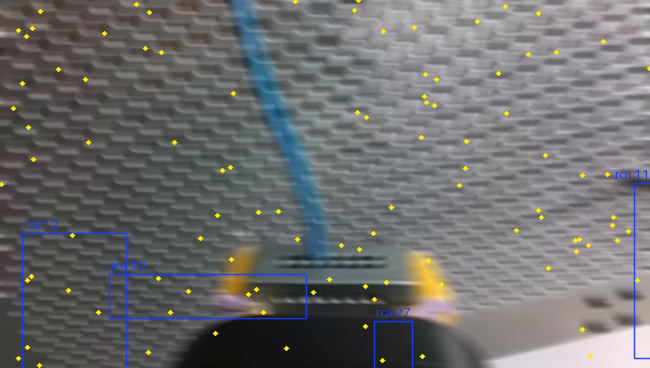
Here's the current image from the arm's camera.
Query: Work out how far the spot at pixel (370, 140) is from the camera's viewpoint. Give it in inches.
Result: 13.1 inches
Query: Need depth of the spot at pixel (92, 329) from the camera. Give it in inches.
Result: 15.2 inches
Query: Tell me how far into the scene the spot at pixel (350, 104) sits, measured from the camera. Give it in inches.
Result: 12.7 inches
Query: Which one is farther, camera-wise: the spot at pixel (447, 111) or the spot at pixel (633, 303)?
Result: the spot at pixel (633, 303)
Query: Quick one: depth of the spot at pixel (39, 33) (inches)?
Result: 11.4 inches
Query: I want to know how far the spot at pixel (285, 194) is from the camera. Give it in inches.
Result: 13.6 inches
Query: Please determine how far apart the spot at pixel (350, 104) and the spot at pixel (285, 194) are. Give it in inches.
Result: 3.2 inches
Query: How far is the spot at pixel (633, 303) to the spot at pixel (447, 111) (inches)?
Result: 10.3 inches
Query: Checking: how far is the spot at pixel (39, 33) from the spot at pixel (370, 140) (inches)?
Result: 8.7 inches
